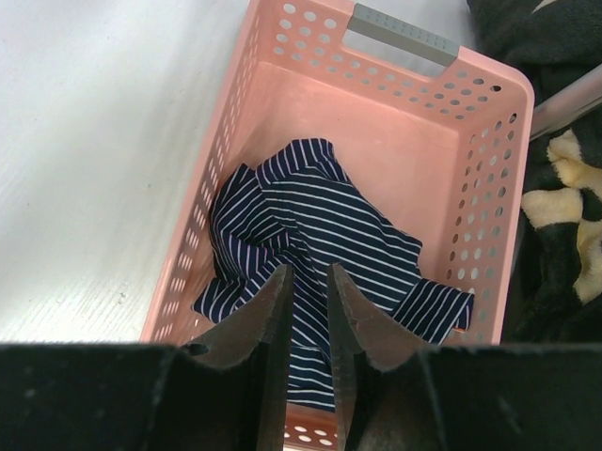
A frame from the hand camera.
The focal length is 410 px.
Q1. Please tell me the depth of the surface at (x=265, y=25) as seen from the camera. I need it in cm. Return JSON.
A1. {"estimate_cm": 29.0}

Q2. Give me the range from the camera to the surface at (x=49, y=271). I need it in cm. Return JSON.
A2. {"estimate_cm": 28.5}

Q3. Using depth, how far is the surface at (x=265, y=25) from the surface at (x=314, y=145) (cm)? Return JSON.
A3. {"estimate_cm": 9.4}

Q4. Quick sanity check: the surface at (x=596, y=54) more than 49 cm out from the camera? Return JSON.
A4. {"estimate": false}

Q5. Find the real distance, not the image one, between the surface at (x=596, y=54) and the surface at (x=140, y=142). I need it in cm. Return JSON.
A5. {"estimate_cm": 32.1}

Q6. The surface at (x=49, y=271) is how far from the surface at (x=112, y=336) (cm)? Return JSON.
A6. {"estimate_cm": 6.3}

